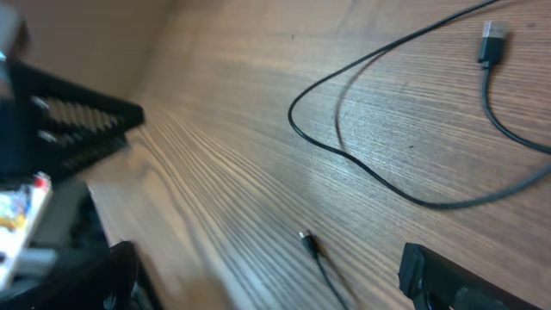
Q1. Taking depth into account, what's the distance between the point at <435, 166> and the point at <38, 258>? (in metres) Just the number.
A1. 2.260

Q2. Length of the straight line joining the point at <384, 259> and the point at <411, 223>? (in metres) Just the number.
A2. 0.034

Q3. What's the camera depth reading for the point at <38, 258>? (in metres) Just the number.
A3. 1.706

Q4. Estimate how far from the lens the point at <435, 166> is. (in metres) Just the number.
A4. 0.207

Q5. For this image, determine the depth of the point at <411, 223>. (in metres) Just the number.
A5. 0.206

